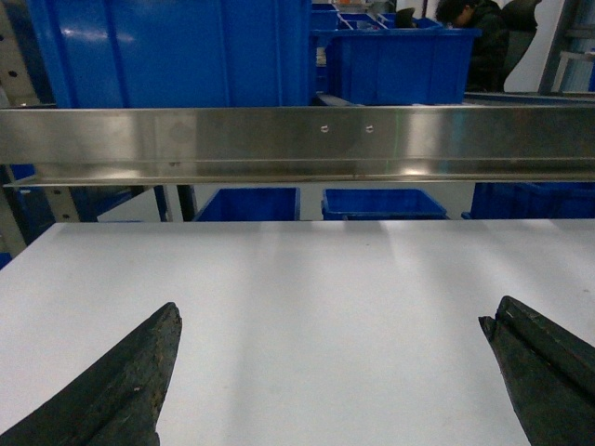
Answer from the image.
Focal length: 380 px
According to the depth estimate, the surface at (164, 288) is 45.0 cm from the camera.
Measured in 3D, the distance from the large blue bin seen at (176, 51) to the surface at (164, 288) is 28.6 cm.
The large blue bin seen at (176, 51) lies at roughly 44.7 cm from the camera.
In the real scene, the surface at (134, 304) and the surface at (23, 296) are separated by 13.8 cm, point to point.
